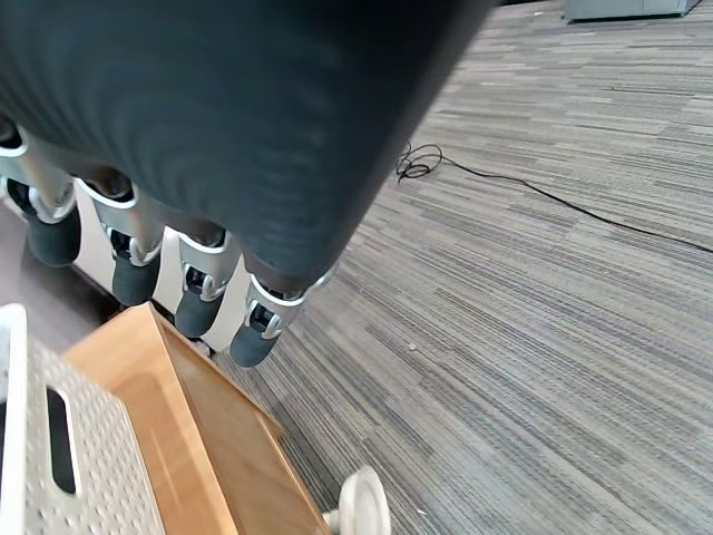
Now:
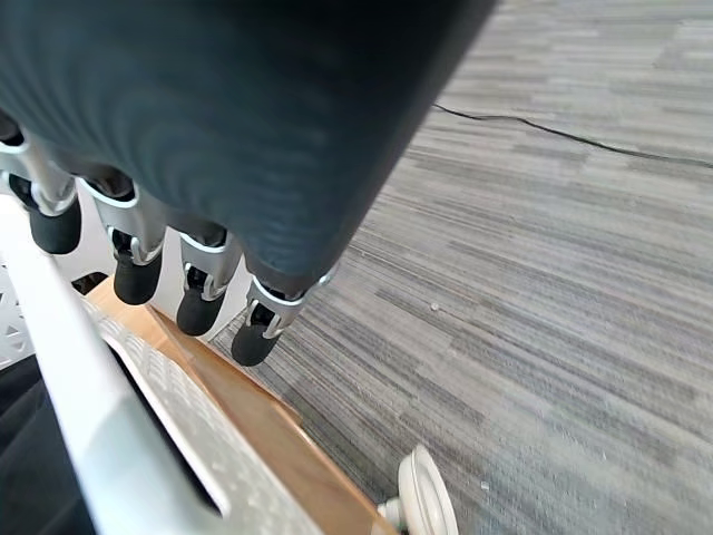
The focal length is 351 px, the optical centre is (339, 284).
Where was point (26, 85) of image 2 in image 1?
on the gripper
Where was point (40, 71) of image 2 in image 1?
on the gripper
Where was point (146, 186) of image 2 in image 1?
on the gripper
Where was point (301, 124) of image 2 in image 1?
on the gripper
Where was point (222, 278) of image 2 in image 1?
on the gripper
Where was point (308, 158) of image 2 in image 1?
on the gripper
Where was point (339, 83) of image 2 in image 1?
on the gripper
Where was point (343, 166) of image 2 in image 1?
on the gripper
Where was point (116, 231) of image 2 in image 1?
on the gripper
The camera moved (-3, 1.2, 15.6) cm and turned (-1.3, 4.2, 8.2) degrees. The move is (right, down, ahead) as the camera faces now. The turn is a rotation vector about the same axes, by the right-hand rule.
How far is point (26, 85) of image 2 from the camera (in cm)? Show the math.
In image 1: it moves with the camera, so can't triangulate
Depth ~ 6.7 cm
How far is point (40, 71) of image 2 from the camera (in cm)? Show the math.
In image 1: it moves with the camera, so can't triangulate
Depth ~ 6.5 cm
